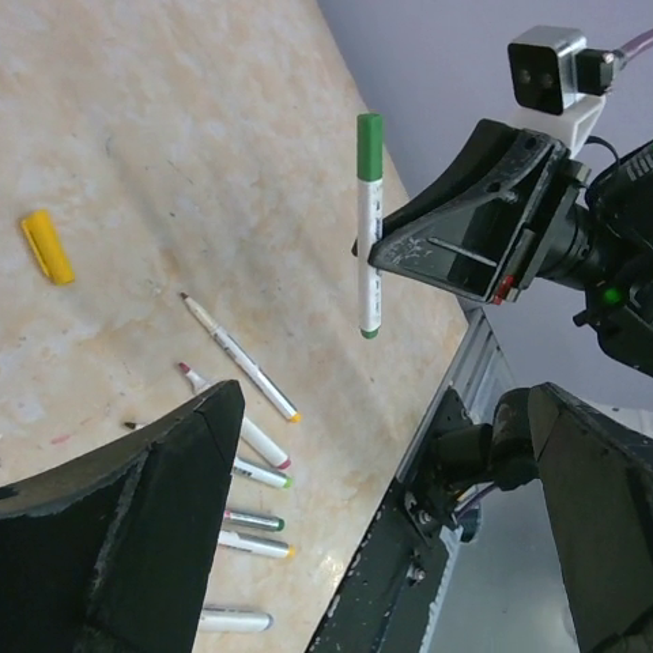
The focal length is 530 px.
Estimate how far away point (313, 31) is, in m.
0.633
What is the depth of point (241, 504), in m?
0.362
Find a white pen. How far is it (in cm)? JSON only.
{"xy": [221, 336], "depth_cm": 37.9}
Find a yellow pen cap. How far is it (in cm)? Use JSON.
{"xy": [40, 230], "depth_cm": 28.8}
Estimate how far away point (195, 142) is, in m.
0.418
